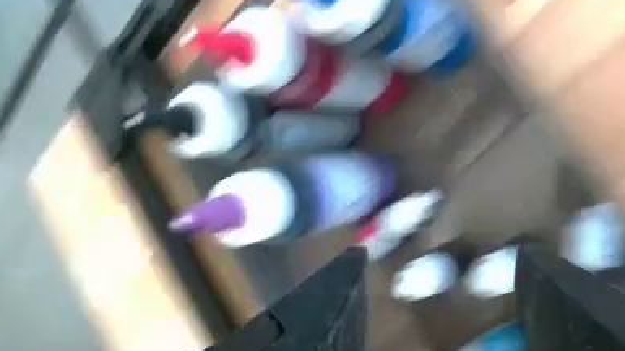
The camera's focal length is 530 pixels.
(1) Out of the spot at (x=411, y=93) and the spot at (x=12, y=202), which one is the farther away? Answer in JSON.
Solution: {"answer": "spot at (x=12, y=202)"}
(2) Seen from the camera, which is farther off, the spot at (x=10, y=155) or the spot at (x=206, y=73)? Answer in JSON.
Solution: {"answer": "spot at (x=10, y=155)"}
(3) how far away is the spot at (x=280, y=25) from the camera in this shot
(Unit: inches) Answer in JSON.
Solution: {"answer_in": 7.6}
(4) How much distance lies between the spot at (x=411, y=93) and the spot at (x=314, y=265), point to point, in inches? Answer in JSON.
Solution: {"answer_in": 4.6}
